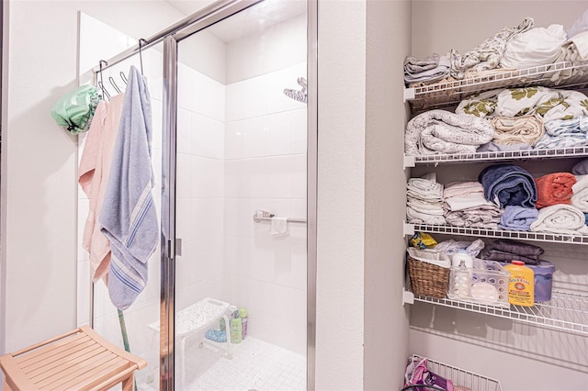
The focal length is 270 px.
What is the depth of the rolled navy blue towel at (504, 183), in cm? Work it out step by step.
Endpoints: (478, 181), (534, 182)
True size ≈ 22.5 cm
Size in the image = √((534 - 478)² + (182 - 181)²) = 56 px
Depth = focal length · true size / size in the image = 270 · 22.5 / 56 = 108.5 cm
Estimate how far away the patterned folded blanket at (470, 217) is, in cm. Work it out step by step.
Endpoints: (445, 214), (500, 217)
True size ≈ 22.5 cm
Size in the image = √((500 - 445)² + (217 - 214)²) = 55 px
Depth = focal length · true size / size in the image = 270 · 22.5 / 55 = 110.5 cm
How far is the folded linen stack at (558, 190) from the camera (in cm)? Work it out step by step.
Endpoints: (534, 180), (576, 180)
True size ≈ 15.7 cm
Size in the image = 576 - 534 = 42 px
Depth = focal length · true size / size in the image = 270 · 15.7 / 42 = 100.9 cm
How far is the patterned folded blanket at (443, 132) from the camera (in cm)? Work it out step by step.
Endpoints: (404, 135), (494, 131)
True size ≈ 37.7 cm
Size in the image = √((494 - 404)² + (135 - 131)²) = 90 px
Depth = focal length · true size / size in the image = 270 · 37.7 / 90 = 113.1 cm
